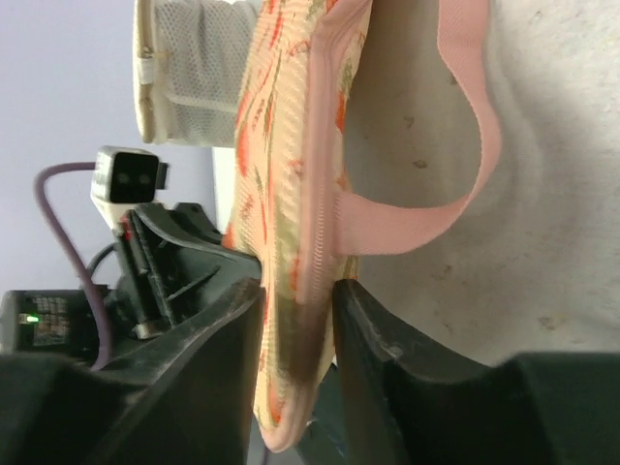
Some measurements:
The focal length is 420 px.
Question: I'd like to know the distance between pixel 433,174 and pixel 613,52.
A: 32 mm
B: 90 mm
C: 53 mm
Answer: B

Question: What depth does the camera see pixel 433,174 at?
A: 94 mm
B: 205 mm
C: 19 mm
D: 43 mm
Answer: B

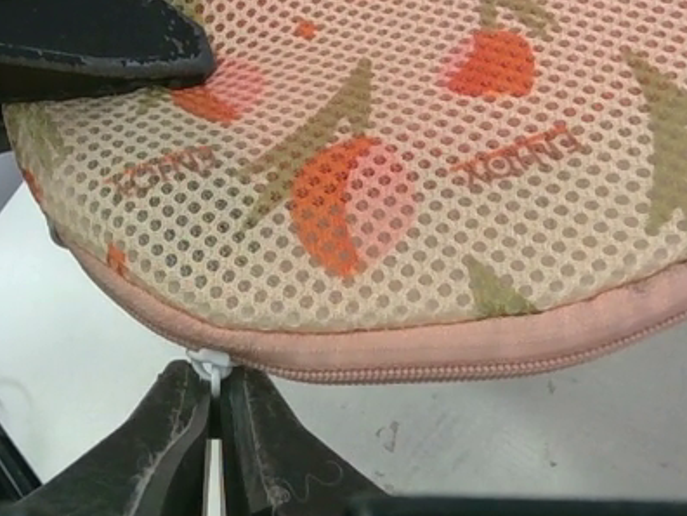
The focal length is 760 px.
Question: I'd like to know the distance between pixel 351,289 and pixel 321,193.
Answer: 20 mm

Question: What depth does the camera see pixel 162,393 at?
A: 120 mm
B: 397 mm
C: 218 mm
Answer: A

